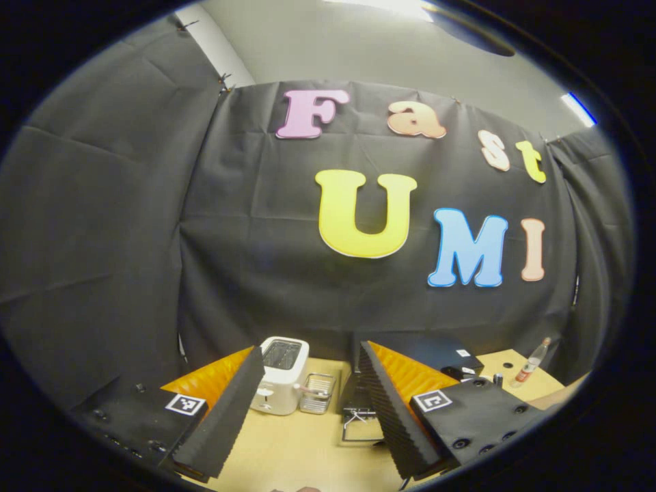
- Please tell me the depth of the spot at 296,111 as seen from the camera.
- 76.3 cm
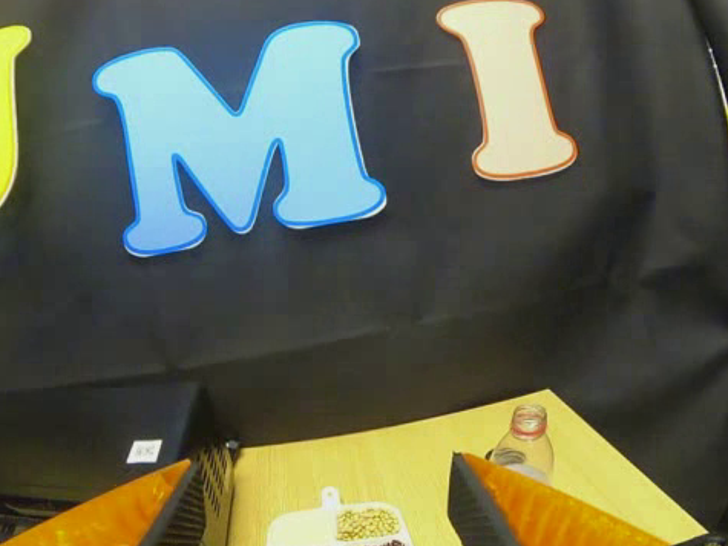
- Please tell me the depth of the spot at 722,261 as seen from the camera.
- 74.1 cm
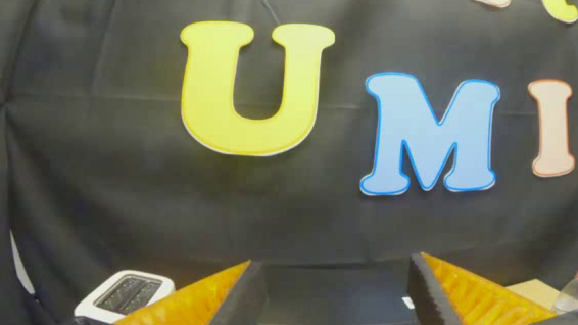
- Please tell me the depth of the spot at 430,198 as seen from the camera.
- 73.9 cm
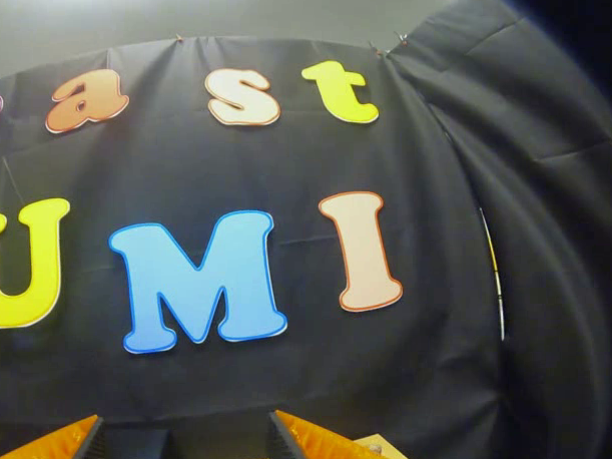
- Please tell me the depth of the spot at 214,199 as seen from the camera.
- 68.8 cm
